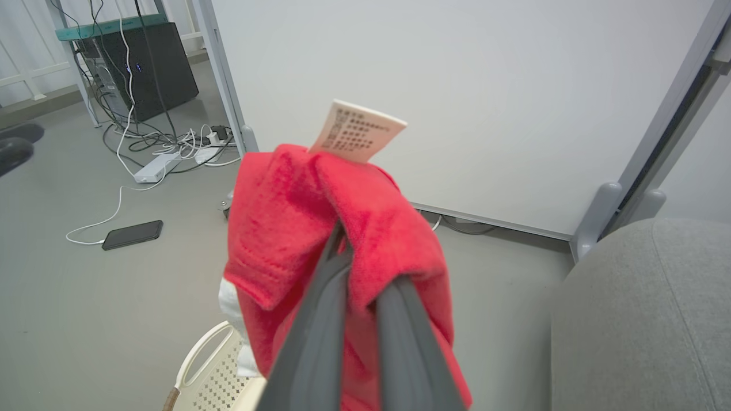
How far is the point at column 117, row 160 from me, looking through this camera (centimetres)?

121.9 cm.

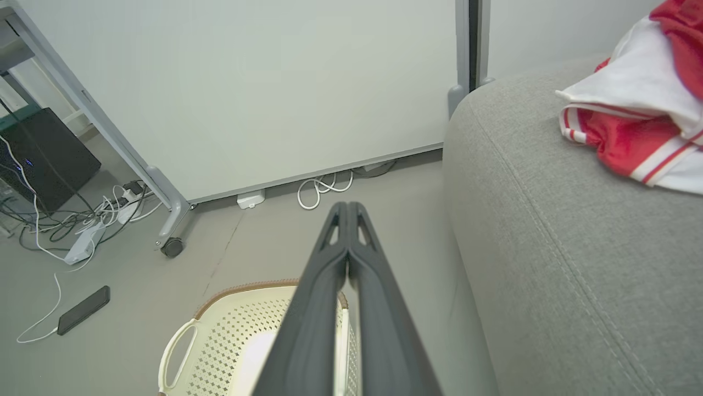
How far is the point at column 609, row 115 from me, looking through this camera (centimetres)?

21.7 cm.

